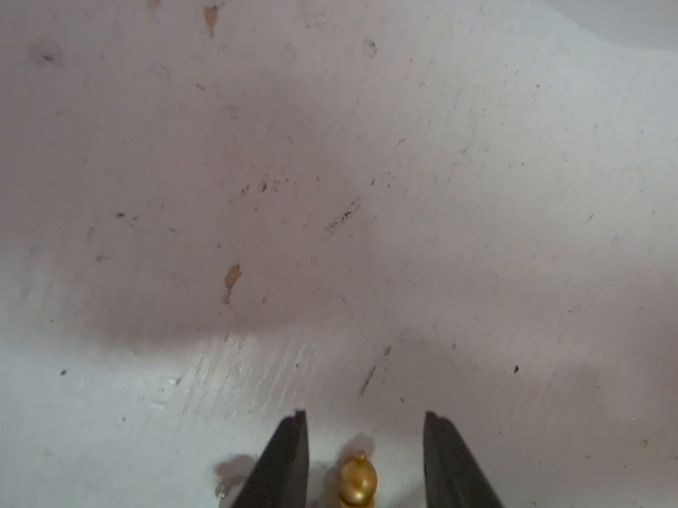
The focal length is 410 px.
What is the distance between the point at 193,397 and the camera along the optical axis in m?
0.124

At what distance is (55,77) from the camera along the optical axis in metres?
0.088

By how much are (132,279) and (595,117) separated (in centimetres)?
14.9

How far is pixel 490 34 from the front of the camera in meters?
0.111

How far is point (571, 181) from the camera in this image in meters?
0.138

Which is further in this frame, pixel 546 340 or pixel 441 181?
pixel 546 340

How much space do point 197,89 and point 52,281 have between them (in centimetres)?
5.5

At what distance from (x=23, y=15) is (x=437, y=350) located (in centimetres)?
13.9

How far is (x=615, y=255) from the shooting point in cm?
15.6

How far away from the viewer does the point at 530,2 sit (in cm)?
11.2

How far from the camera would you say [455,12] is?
107 millimetres

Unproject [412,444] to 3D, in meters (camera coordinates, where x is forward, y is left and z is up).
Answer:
(0.157, -0.027, -0.064)

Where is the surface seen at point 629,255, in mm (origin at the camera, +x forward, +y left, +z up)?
(159, -116, 0)

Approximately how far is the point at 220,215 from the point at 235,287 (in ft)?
0.064

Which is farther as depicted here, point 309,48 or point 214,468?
point 214,468

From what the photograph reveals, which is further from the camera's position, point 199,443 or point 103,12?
point 199,443

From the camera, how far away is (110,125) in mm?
95

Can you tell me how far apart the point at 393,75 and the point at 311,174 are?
0.111 ft

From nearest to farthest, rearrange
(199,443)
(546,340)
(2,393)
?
(2,393) < (199,443) < (546,340)

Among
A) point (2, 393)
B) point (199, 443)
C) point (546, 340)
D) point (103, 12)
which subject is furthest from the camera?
point (546, 340)

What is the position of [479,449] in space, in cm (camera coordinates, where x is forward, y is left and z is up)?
(16.9, -5.6, -7.1)

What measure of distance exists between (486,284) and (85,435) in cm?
12.5

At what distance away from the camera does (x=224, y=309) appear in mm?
118
